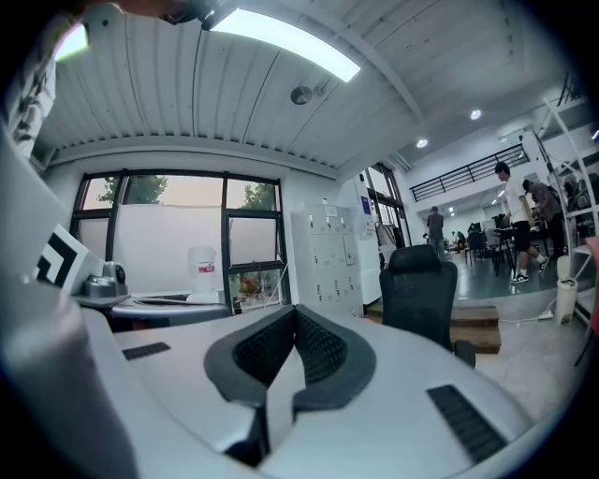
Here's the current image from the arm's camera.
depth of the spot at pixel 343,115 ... 151.3 centimetres
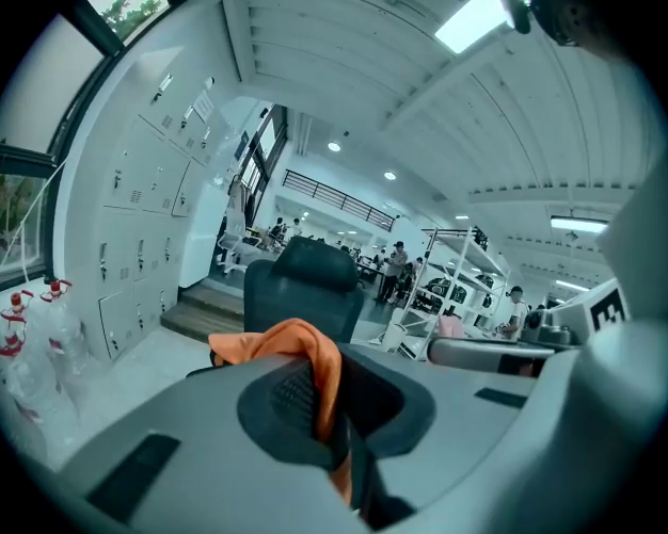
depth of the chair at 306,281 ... 63.9 centimetres
